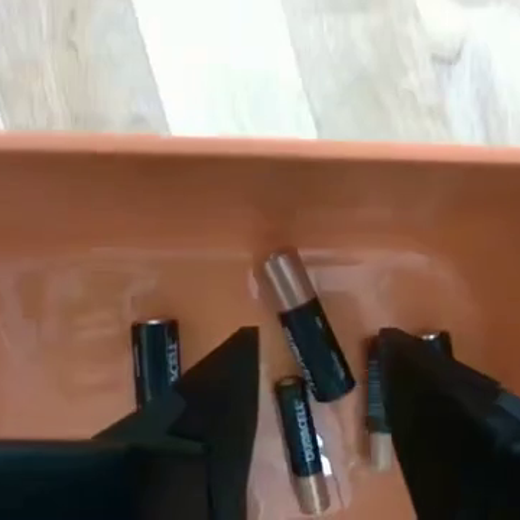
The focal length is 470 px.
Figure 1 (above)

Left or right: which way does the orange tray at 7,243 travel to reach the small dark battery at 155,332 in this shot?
right
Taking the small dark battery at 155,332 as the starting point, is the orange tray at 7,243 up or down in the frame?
up
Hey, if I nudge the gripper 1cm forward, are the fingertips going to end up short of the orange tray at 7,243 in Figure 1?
Yes.
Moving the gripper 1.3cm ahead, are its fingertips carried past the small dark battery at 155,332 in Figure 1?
No.
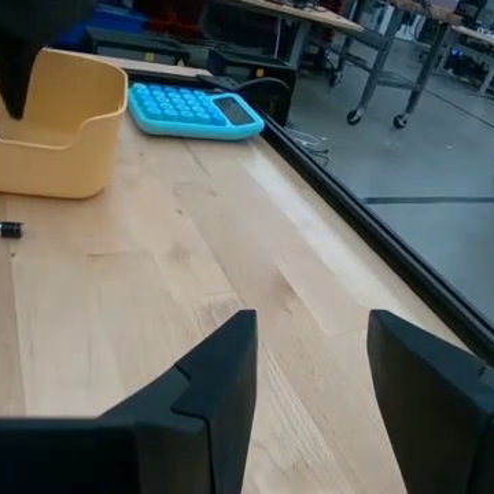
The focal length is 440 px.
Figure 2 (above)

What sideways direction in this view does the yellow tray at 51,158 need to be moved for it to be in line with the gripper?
right
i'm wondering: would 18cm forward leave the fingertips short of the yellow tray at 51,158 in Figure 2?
Yes.
